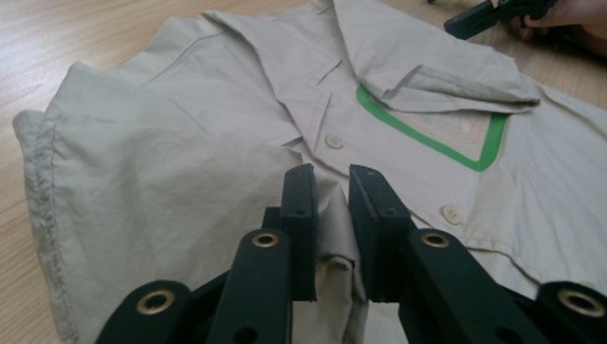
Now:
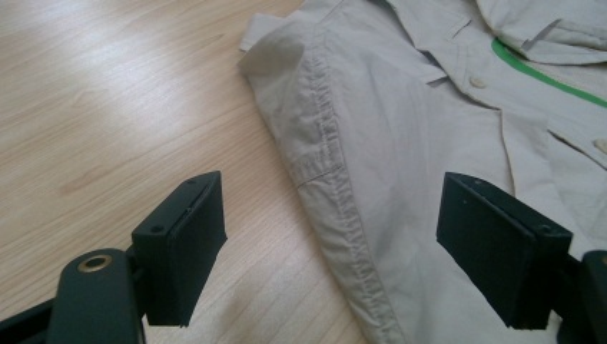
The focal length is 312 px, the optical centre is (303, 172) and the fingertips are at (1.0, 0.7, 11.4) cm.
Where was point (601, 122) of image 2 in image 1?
[453, 182]
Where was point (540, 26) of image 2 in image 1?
[403, 72]
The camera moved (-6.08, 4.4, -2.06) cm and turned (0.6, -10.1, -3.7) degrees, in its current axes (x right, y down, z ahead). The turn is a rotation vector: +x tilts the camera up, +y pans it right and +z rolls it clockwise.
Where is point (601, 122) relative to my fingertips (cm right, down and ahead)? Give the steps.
Match in image 1: (453, 182)
Lens distortion: small
Without the rotation = (453, 182) rotated by (-0.6, 10.1, 3.7) degrees = (527, 199)
Disparity in y = 199 - 122 = 77 px
Pixels from centre = 199 - 172 = 27 px
Depth = (focal length * move down - pixels from centre * move ahead) / disparity = (312 * 4.4 - 27 * (-2.06)) / 77 = (1372.8 - (-55.62)) / 77 = 1428.42 / 77 = 18.6 cm
Right of the camera ≈ 18.0 cm
Down from the camera ≈ -3.0 cm
Offset = (right, down, depth) - fingertips = (18.0, -3.0, 18.6) - (1.0, 0.7, 11.4) = (17.0, -3.7, 7.2) cm
Between the fingers? no
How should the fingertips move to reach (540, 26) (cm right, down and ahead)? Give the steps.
Match in image 1: (403, 72)
Lens distortion: small
Without the rotation = (403, 72) rotated by (-0.6, 10.1, 3.7) degrees = (474, 77)
Disparity in x = 474 - 540 = -66 px
Pixels from centre = 474 - 303 = 171 px
Depth = (focal length * move right - pixels from centre * move ahead) / disparity = (312 * (-6.08) - 171 * (-2.06)) / (-66) = (-1896.96 - (-352.26)) / (-66) = -1544.7 / (-66) = 23.4 cm
Right of the camera ≈ 18.0 cm
Down from the camera ≈ -11.1 cm
Offset = (right, down, depth) - fingertips = (18.0, -11.1, 23.4) - (1.0, 0.7, 11.4) = (17.0, -11.8, 12.0) cm
Between the fingers? no
